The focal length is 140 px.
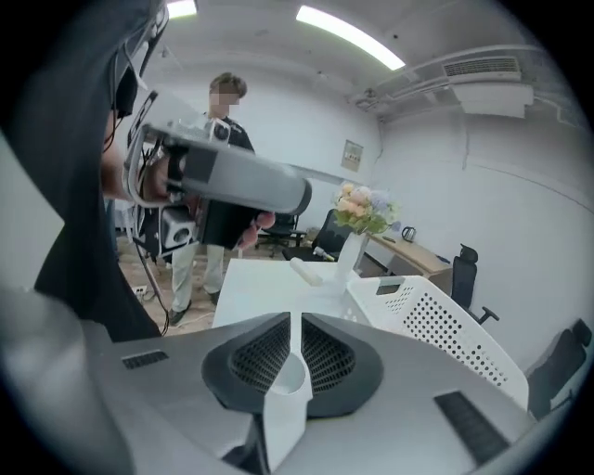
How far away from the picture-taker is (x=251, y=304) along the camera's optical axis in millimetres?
398

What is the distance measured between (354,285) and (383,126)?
3820 millimetres

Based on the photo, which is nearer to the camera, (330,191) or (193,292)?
(193,292)

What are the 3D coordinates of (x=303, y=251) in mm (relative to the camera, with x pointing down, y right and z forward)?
(110, 92, 1564)

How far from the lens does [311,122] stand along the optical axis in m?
2.01

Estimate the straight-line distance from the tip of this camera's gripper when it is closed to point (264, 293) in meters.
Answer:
0.38

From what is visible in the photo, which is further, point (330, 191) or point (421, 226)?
point (330, 191)

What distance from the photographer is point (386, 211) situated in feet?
1.27

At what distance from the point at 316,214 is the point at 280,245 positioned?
97.8 centimetres

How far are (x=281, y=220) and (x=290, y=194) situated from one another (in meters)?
2.33

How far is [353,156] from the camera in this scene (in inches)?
95.95

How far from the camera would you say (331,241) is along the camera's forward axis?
1589 mm

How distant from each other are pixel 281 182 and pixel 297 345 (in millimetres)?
371

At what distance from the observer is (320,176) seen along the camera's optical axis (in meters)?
2.53

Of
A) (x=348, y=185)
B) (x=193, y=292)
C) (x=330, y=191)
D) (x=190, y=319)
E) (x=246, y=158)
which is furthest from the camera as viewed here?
(x=330, y=191)

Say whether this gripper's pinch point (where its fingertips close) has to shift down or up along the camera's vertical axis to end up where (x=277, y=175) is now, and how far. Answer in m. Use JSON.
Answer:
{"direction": "up", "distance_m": 0.090}

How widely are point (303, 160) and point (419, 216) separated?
220.0cm

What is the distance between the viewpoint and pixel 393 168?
7.376 feet

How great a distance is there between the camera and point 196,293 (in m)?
1.21

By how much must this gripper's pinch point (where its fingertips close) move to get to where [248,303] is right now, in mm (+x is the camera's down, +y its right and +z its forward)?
(136, -135, 291)

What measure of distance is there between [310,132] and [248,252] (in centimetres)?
233.0

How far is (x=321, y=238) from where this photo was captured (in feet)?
5.43

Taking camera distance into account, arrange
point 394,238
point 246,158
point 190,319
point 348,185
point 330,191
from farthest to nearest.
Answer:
point 330,191 → point 394,238 → point 190,319 → point 348,185 → point 246,158

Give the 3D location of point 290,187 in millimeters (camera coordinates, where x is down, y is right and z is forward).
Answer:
(-31, -3, 76)

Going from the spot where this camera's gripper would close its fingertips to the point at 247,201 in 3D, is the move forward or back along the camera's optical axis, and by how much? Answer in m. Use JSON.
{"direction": "back", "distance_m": 0.034}

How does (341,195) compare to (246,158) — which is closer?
(246,158)

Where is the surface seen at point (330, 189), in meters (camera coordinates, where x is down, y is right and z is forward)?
(-1.064, 0.732, 2.696)
